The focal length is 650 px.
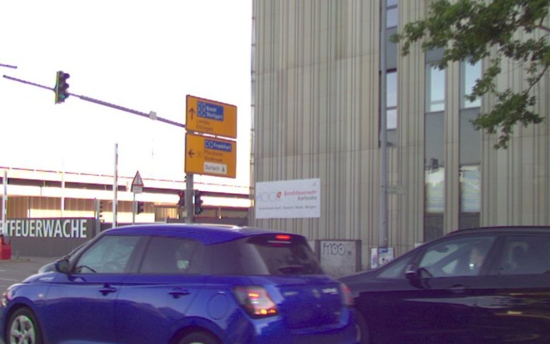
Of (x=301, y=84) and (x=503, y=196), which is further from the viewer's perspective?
(x=301, y=84)

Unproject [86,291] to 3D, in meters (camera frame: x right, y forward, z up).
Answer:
(-1.74, 5.79, -1.07)

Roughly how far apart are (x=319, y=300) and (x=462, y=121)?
2024 centimetres

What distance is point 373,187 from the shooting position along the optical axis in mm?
26048

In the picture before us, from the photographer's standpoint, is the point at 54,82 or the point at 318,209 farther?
the point at 318,209

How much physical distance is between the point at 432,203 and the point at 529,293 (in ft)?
61.3

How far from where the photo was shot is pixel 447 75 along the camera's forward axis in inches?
1061

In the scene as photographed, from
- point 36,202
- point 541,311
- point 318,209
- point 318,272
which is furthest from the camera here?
point 36,202

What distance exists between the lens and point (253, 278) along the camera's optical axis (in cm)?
490

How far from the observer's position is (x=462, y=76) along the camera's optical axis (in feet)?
80.7

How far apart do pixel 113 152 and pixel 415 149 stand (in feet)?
43.3

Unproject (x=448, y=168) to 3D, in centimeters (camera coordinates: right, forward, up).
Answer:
(625, 2436, 8)

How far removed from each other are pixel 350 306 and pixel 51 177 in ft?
193

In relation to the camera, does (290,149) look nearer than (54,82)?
No

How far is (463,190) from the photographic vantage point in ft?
79.5

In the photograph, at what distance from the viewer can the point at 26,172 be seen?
5935 cm

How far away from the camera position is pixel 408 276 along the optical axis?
284 inches

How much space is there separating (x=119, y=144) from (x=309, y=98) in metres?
9.80

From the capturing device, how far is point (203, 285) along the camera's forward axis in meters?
5.04

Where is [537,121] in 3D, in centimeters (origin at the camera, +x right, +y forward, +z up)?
(735, 1928, 136)

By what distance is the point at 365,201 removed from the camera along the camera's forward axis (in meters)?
26.2

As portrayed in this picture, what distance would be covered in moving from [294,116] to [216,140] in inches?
266

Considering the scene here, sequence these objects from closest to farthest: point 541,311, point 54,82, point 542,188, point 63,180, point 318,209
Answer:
point 541,311, point 54,82, point 542,188, point 318,209, point 63,180
